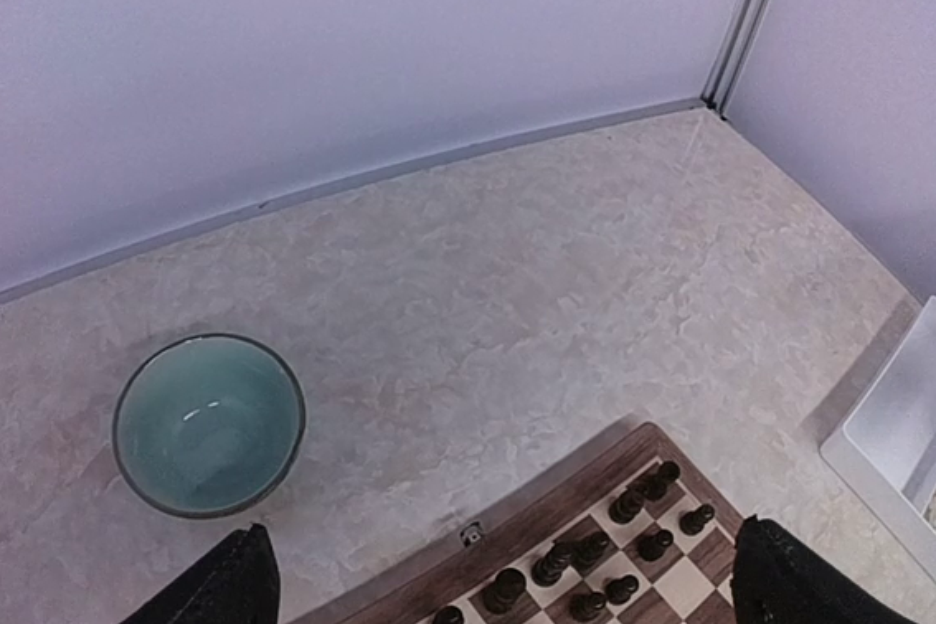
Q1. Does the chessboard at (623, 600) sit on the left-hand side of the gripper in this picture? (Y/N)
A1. N.

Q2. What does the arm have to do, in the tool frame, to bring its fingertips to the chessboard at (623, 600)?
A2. Right by 7.2 centimetres, then down by 20.6 centimetres, then forward by 11.7 centimetres.

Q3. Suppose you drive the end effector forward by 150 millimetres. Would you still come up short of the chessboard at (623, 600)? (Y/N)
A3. N.

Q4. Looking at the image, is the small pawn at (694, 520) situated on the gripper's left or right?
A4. Right.

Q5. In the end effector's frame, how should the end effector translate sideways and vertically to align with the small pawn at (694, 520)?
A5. Right by 12.1 centimetres, then down by 18.9 centimetres.

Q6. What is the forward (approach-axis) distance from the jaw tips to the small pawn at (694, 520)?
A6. 16.0 centimetres.

